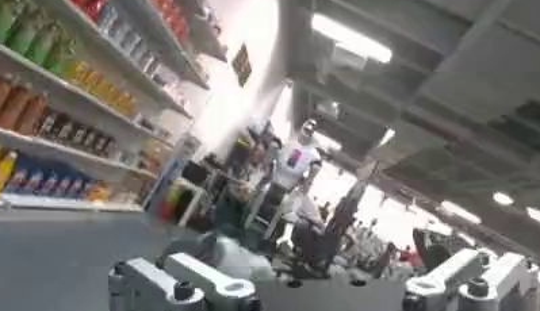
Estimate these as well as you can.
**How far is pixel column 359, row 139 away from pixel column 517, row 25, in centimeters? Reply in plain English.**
From pixel column 359, row 139 to pixel column 517, row 25 it is 425.4 cm.

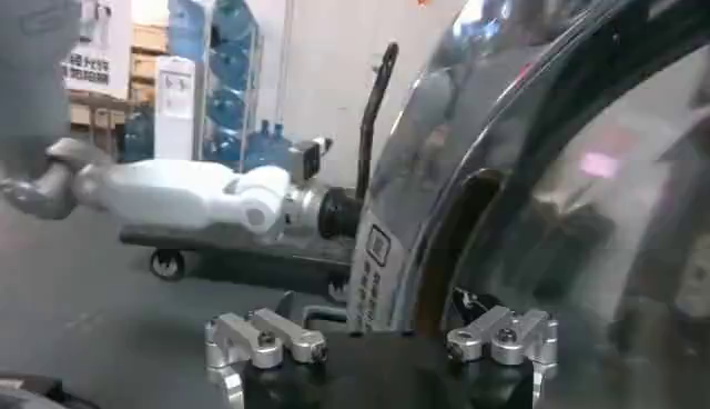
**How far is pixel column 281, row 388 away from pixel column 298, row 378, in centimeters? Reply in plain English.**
From pixel column 281, row 388 to pixel column 298, row 378 it is 0.7 cm.

